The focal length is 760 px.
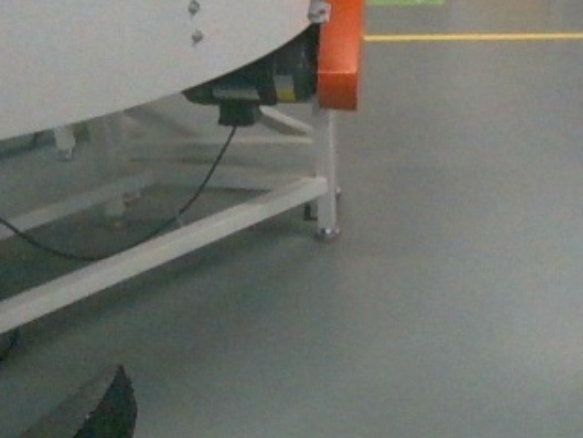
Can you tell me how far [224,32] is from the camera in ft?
4.213

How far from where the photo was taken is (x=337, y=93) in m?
1.554

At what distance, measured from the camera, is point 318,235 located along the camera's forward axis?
77.45 inches

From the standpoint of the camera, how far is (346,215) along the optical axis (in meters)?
2.055

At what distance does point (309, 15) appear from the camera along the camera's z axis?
1.516m

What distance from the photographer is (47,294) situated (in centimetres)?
154.4

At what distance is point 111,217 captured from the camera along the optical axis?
205.8 centimetres
